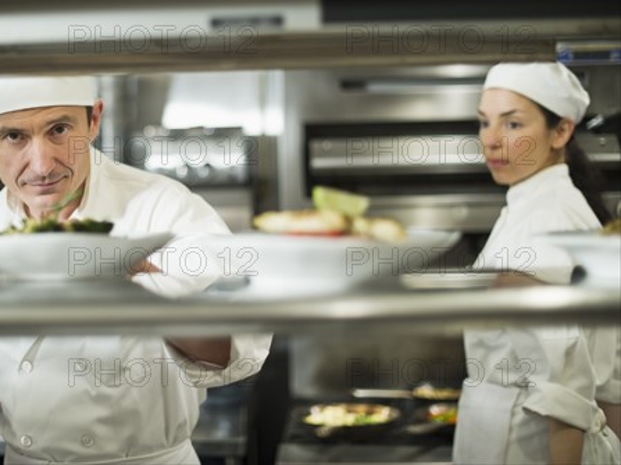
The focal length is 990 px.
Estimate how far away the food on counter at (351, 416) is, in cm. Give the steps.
Edge pixels: (305, 415), (399, 415)
Actual size: about 21.1 cm
Size in pixels = 399 - 305 = 94 px
Depth = focal length * actual size / size in pixels = 990 * 21.1 / 94 = 222.2 cm
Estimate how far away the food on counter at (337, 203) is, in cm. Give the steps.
Edge pixels: (311, 195), (368, 208)
Actual size: about 5.1 cm
Size in pixels = sqrt((368 - 311)^2 + (208 - 195)^2) = 58 px
Depth = focal length * actual size / size in pixels = 990 * 5.1 / 58 = 87.1 cm
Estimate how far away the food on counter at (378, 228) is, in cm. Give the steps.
Edge pixels: (351, 226), (405, 231)
Actual size: about 4.6 cm
Size in pixels = sqrt((405 - 351)^2 + (231 - 226)^2) = 54 px
Depth = focal length * actual size / size in pixels = 990 * 4.6 / 54 = 84.3 cm
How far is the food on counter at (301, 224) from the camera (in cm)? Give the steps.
Edge pixels: (253, 223), (349, 223)
Actual size: about 8.2 cm
Size in pixels = 349 - 253 = 96 px
Depth = focal length * actual size / size in pixels = 990 * 8.2 / 96 = 84.6 cm
